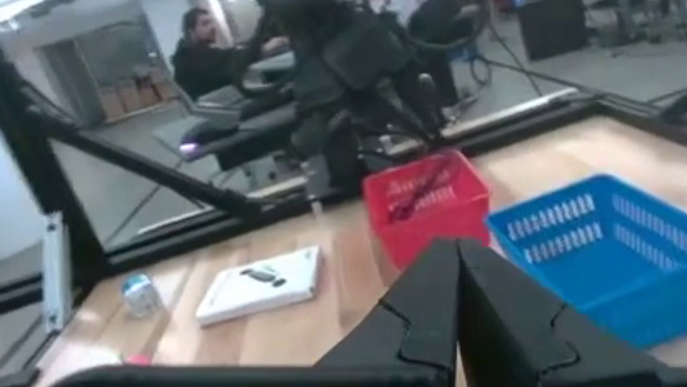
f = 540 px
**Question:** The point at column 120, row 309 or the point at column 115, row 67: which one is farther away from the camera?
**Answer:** The point at column 115, row 67.

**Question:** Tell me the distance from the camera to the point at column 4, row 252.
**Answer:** 365.4 centimetres.

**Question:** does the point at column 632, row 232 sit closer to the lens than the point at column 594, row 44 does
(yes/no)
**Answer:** Yes.

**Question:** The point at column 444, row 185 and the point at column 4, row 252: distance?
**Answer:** 379.4 centimetres.

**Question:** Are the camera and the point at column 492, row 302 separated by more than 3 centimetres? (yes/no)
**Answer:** Yes.

